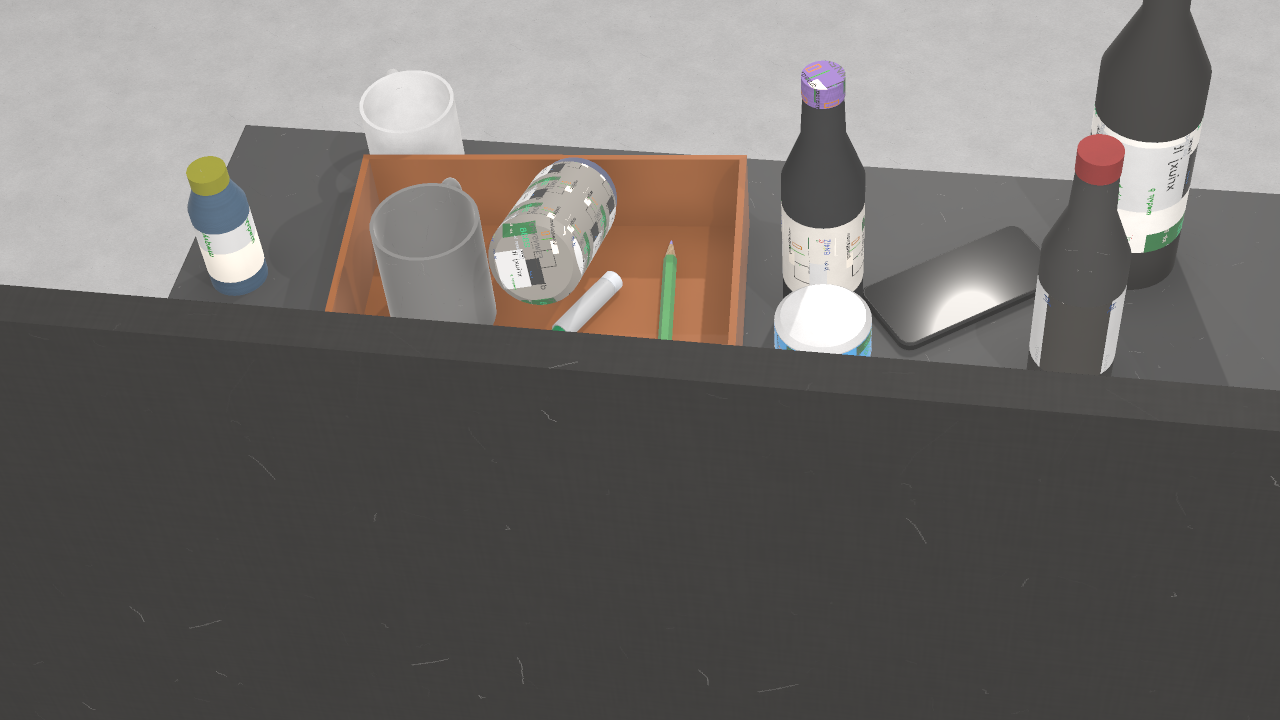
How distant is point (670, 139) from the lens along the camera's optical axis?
8.962 feet

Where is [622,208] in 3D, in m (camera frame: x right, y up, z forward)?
(-0.014, 0.120, 1.538)

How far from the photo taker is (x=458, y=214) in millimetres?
1464

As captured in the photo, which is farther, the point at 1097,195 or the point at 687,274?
the point at 687,274

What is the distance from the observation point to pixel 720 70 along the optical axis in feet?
9.259

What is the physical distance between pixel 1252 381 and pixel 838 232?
1.054ft

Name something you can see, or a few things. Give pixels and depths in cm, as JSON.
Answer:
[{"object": "phone", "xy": [956, 288], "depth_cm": 147.5}]

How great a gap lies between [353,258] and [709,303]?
10.75 inches

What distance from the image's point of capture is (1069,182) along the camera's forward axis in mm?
1554

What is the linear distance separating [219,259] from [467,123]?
4.291ft

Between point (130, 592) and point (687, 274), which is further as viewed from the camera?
point (687, 274)

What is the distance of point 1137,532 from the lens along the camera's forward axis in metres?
0.778

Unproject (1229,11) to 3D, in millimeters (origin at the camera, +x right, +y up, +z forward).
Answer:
(859, 508, 2831)

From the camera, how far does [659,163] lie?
1.498 metres

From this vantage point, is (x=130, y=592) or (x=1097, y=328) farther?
(x=1097, y=328)

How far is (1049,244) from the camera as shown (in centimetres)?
130.4

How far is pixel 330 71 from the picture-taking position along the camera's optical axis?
288.2cm

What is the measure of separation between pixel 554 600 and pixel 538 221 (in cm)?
52.7
